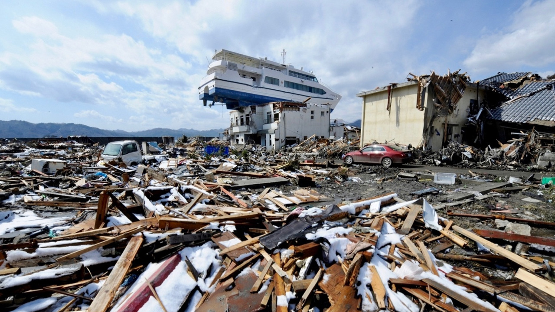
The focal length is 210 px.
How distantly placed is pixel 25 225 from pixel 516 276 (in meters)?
9.10

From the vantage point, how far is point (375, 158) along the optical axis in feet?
45.5

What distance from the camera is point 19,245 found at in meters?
3.20

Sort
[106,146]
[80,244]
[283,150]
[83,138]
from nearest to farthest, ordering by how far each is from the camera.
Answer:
1. [80,244]
2. [106,146]
3. [283,150]
4. [83,138]

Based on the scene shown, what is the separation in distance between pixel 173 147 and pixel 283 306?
24.8 meters

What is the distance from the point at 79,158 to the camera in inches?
637

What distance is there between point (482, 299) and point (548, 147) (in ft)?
55.2

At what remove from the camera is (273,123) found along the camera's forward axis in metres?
28.7

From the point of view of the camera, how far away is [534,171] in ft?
37.3

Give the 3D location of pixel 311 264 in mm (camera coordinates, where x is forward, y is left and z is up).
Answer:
(3266, -520, -1661)

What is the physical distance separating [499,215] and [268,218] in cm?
543

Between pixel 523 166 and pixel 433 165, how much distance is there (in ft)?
13.9

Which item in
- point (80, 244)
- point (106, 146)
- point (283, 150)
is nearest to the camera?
point (80, 244)

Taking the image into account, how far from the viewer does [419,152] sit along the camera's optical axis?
15781 millimetres

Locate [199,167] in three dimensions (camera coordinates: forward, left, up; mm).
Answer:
(12180, 4439, -680)

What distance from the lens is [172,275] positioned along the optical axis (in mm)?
3033

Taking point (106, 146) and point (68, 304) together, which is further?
point (106, 146)

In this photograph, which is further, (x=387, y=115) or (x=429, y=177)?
(x=387, y=115)

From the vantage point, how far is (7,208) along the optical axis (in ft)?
20.0

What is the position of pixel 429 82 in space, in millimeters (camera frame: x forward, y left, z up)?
(15547, -11032, 5319)

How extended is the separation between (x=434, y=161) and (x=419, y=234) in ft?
42.7

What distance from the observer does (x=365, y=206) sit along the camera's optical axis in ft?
18.4

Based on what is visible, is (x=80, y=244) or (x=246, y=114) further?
(x=246, y=114)
